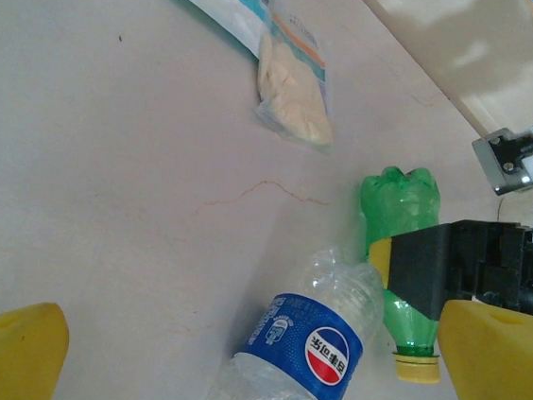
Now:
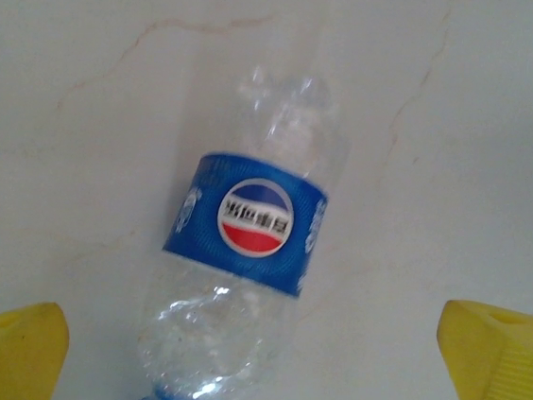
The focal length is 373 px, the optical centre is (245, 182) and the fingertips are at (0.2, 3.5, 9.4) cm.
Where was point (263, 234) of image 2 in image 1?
[331, 368]
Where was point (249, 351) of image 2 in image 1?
out of view
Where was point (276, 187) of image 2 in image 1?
[344, 339]
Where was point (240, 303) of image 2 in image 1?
out of view
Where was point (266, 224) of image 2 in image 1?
[334, 362]
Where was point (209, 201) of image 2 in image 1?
[299, 332]
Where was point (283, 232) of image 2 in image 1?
[341, 371]
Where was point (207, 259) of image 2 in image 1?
[293, 374]
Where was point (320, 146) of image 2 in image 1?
[366, 317]
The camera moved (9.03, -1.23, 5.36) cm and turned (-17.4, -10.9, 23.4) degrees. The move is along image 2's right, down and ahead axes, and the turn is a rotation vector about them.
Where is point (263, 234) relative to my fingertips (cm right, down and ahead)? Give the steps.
Match in image 1: (331, 368)
Lens distortion: small
With the camera's turn undone = (331, 368) rotated by (17.4, 10.9, -23.4) degrees = (444, 192)
Disparity in x = 444 - 263 = 181 px
Pixels from centre = 444 - 245 = 199 px
Depth = (focal length · move right - pixels from centre · move ahead) / disparity = (373 · 9.03 - 199 · 5.36) / 181 = (3368.19 - 1066.64) / 181 = 2301.55 / 181 = 12.7 cm
Right of the camera = (x - centre x) · depth / focal length = (263 - 245) · 12.7 / 373 = 0.6 cm
Down from the camera = (y - centre y) · depth / focal length = (234 - 182) · 12.7 / 373 = 1.8 cm
Offset = (right, down, depth) - fingertips = (0.6, 1.8, 12.7) - (0.2, 3.5, 9.4) = (0.4, -1.7, 3.3) cm
Between the fingers? no
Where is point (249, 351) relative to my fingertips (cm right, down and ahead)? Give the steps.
Match in image 1: out of view, so can't triangulate
Depth by eye ≈ 12.7 cm
Right of the camera = (x - centre x) · depth / focal length = (249 - 245) · 12.7 / 373 = 0.1 cm
Down from the camera = (y - centre y) · depth / focal length = (351 - 182) · 12.7 / 373 = 5.8 cm
Offset = (right, down, depth) - fingertips = (0.1, 5.8, 12.7) - (0.2, 3.5, 9.4) = (-0.1, 2.3, 3.3) cm
Between the fingers? no
